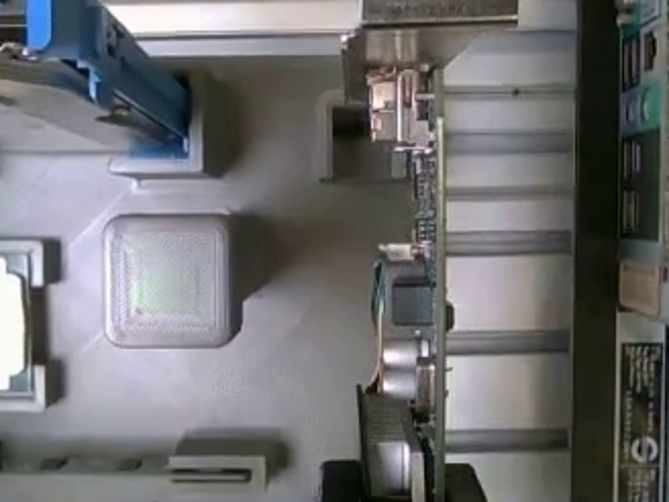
**I'd like the distance from the camera to pixel [123, 398].
a. 0.56 metres
b. 0.10 metres
c. 0.18 metres
d. 0.32 metres**
d

**Quick one: depth of pixel [506, 60]?
a. 0.11 metres
b. 0.06 metres
c. 0.32 metres
d. 0.18 metres**
c

**Tell me if pixel [608, 335] is nearer to the camera than 0.15 metres.
a. No
b. Yes**
a

**Give me the difference in range between pixel [15, 170] and pixel [27, 64], the first being farther.
a. 0.25 metres
b. 0.15 metres**
b

**How far is pixel [15, 170] away from pixel [27, 64]?
a. 0.16 metres
b. 0.26 metres**
a

**How far is pixel [659, 296] from where the picture was taken?
a. 0.26 metres
b. 0.47 metres**
a

**How far off is pixel [31, 413] from whoever took this picture?
a. 0.32 metres
b. 0.45 metres**
a

